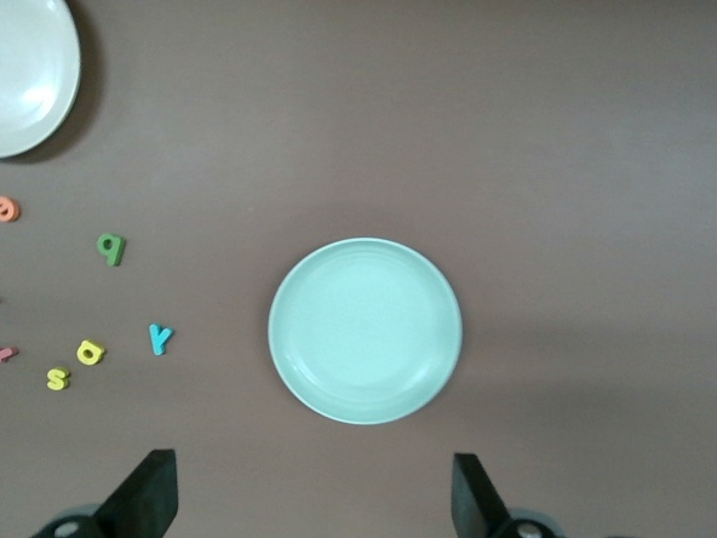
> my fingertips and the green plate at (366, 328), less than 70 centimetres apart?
Yep
